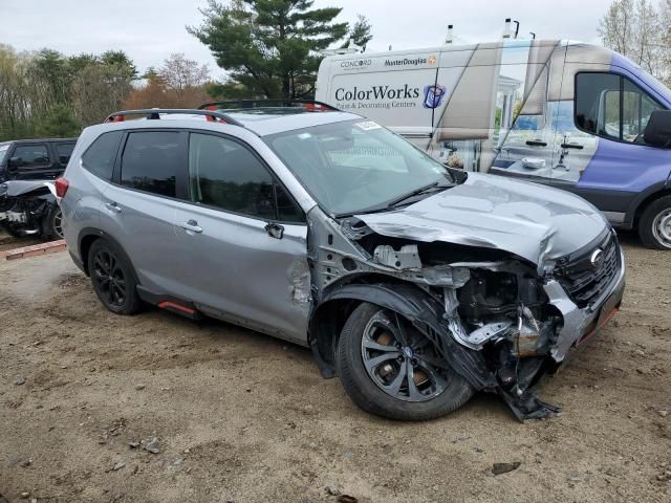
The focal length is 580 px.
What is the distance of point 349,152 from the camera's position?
4215mm

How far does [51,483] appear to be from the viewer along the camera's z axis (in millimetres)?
2980

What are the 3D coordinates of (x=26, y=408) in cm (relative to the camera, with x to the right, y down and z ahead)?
(-199, 101, 377)

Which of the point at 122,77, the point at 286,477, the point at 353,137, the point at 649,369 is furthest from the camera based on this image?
the point at 122,77

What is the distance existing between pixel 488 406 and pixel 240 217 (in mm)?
1930

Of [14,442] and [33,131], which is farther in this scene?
[33,131]

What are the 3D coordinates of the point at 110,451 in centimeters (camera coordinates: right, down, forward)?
(-123, 109, 320)

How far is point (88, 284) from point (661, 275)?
5889 millimetres

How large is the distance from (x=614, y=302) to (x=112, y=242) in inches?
150

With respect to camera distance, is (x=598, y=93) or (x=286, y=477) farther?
(x=598, y=93)

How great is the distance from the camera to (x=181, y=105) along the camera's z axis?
4256cm

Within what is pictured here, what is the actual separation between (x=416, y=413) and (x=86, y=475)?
1.75m

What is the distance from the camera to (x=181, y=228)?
418cm

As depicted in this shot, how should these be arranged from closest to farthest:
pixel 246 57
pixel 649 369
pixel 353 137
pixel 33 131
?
1. pixel 649 369
2. pixel 353 137
3. pixel 246 57
4. pixel 33 131

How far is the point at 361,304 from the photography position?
3.30 m

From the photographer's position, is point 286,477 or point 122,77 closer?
point 286,477

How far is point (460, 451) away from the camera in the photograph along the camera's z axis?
2957 mm

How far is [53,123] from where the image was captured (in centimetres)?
3250

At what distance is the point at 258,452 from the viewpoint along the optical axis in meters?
3.08

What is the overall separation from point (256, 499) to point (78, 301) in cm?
389

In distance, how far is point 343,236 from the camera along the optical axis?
3.33m

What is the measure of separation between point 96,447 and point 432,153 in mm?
5722

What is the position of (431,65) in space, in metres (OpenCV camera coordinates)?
(1.23, -2.39, 7.52)
